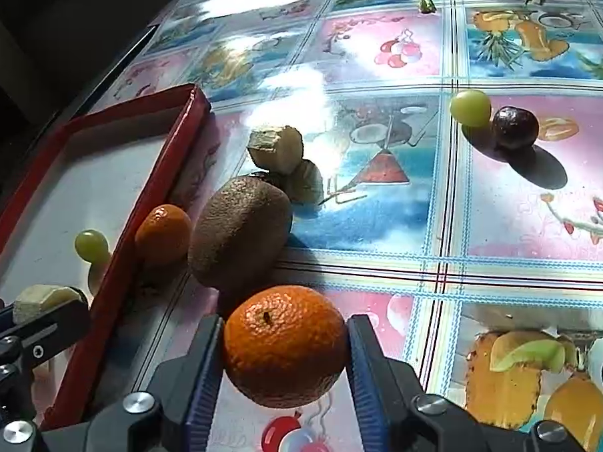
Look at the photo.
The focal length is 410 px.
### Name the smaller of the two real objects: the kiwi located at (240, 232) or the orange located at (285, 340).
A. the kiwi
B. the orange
B. the orange

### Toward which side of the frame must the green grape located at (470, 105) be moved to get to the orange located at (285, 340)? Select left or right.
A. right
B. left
B. left

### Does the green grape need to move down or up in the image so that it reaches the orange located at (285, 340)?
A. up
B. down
B. down

